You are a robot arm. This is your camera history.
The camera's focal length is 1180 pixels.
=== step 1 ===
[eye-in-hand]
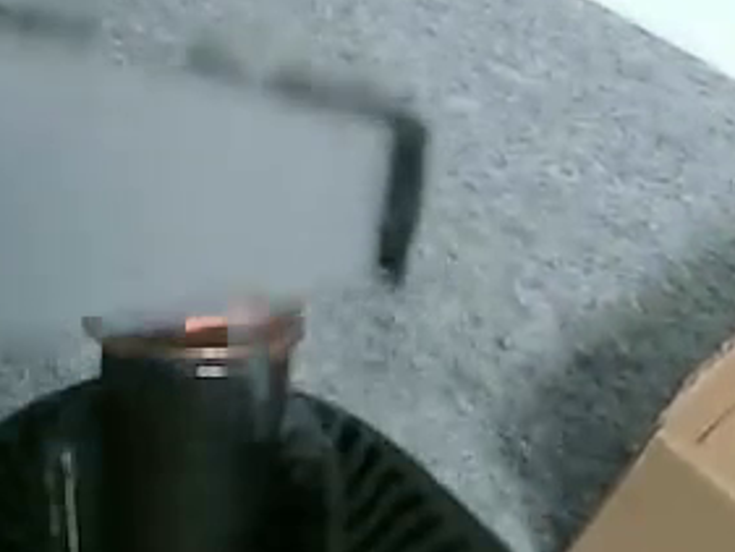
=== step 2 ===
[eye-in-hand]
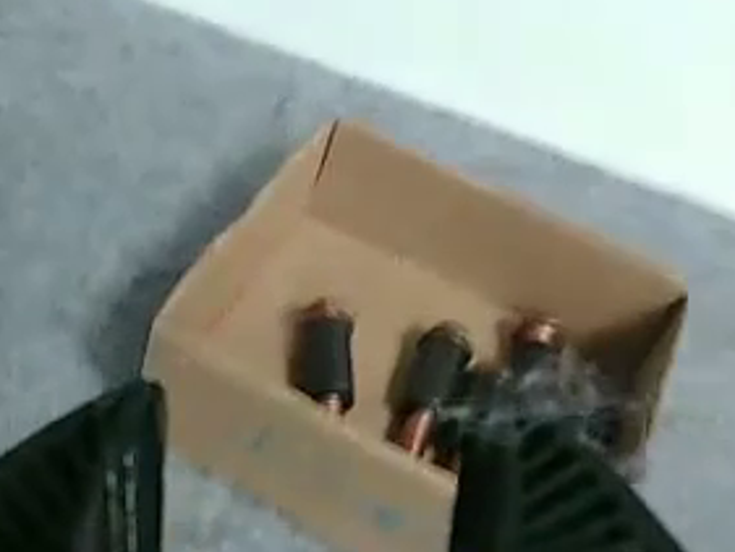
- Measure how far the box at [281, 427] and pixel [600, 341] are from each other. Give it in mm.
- My estimate is 165 mm.
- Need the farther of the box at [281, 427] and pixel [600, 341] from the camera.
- It's pixel [600, 341].
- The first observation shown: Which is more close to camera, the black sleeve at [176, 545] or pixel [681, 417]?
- The black sleeve at [176, 545].
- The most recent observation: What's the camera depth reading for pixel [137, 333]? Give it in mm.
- Depth: 409 mm.
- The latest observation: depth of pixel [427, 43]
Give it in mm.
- It's roughly 598 mm from the lens.
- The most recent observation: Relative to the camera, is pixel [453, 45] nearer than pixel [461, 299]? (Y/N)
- N
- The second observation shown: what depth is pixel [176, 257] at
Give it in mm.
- 440 mm from the camera.
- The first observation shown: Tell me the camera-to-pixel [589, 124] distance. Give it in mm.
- I'd say 411 mm.
